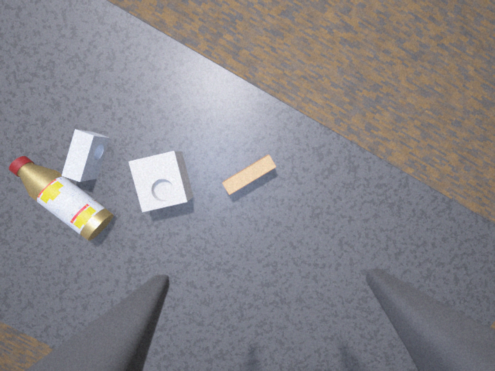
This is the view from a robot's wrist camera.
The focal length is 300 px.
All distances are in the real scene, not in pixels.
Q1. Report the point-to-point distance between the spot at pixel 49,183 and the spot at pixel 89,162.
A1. approximately 6cm

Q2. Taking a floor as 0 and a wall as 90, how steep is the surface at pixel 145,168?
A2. approximately 0 degrees

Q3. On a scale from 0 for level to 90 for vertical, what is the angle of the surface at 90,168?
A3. approximately 90 degrees

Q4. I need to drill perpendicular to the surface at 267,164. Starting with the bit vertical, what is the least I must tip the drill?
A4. approximately 0 degrees

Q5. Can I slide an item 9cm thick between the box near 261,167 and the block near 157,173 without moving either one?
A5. no

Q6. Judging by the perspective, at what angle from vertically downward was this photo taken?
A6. approximately 6 degrees

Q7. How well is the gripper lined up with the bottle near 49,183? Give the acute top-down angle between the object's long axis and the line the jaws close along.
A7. approximately 41 degrees

